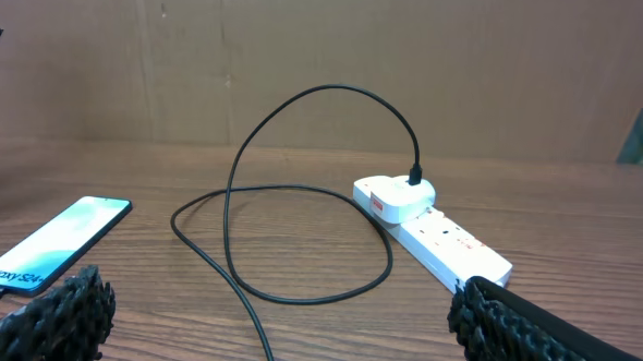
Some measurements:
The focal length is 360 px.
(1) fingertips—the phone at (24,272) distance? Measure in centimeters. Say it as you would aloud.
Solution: thirty-seven centimetres
